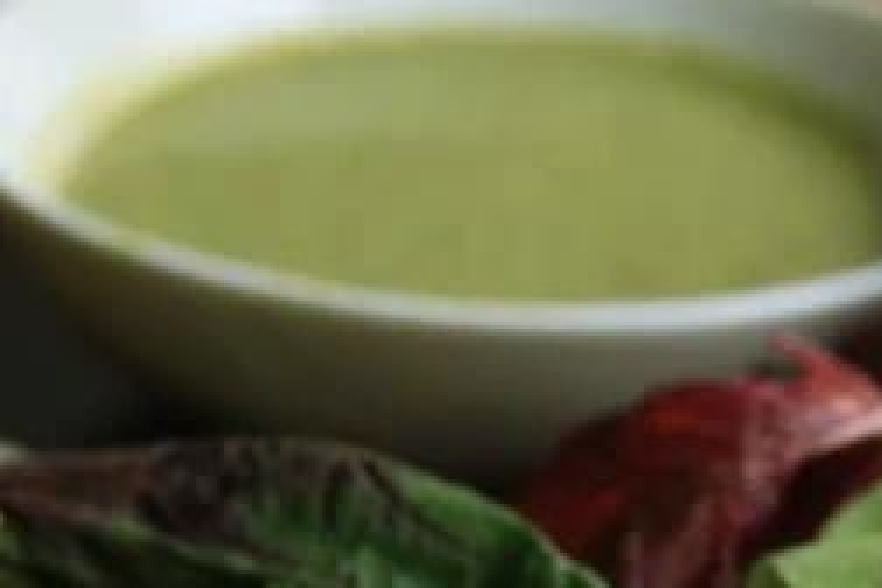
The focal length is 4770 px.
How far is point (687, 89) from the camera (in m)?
0.787
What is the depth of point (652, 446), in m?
0.615
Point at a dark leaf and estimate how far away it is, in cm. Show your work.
Position in the image: (698, 481)
Endpoints: (582, 558), (859, 372)
Span in pixels = sqrt((859 - 582)^2 + (558 - 372)^2) = 334 px
Physical span ≈ 4.3 cm
Depth = focal length * physical span / span in pixels = 4770 * 4.3 / 334 = 61.4 cm
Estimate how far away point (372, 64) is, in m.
0.788
